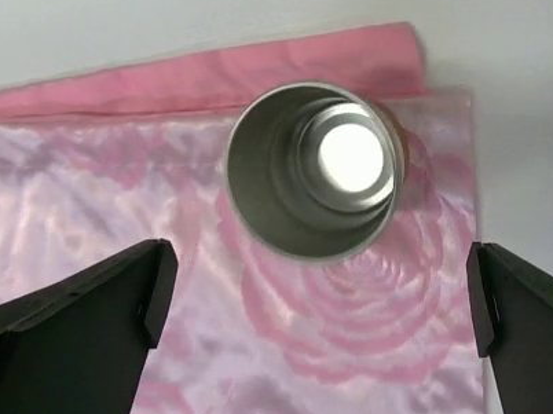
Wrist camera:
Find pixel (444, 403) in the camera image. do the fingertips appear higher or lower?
higher
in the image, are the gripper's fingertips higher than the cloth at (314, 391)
yes
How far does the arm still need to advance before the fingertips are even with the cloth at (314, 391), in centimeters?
3.1 cm
